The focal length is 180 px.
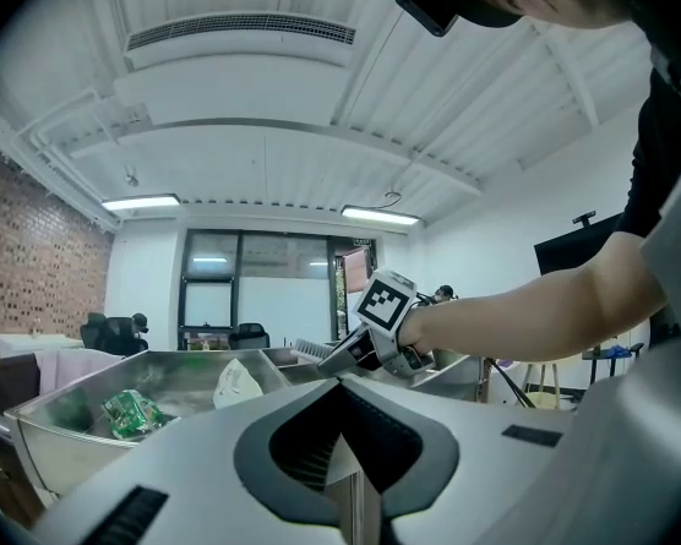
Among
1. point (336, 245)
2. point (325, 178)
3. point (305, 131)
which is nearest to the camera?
point (305, 131)

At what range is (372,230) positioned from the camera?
3774 mm

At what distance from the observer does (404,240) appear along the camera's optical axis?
3981 millimetres

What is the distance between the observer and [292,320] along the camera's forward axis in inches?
117.85

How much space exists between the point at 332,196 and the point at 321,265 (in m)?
1.236

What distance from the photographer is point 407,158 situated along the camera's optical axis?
77.47 inches

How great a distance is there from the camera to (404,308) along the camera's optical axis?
0.744ft

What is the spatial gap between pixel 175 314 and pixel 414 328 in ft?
11.145

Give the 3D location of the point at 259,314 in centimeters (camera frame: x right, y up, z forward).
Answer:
(-133.7, -67.1, 284.3)

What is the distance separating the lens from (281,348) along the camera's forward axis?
22.15 inches

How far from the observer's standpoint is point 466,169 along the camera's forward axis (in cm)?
224.2

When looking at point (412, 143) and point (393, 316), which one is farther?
point (412, 143)

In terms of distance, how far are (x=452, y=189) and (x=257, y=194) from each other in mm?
3103

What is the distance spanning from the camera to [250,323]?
198.2cm

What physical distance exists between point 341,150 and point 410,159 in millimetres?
840

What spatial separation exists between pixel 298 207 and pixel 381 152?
5.688 feet

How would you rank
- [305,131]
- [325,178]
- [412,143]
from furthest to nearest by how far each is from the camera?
[325,178] > [412,143] > [305,131]

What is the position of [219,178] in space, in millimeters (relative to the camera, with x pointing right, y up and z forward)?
(-1640, 1312, 2151)

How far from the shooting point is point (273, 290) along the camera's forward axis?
9.919ft

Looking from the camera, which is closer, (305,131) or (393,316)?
(393,316)

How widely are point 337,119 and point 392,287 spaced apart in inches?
83.50

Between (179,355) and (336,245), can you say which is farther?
(336,245)

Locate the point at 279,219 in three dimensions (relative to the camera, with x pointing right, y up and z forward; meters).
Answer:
(-1.047, 0.921, 3.091)
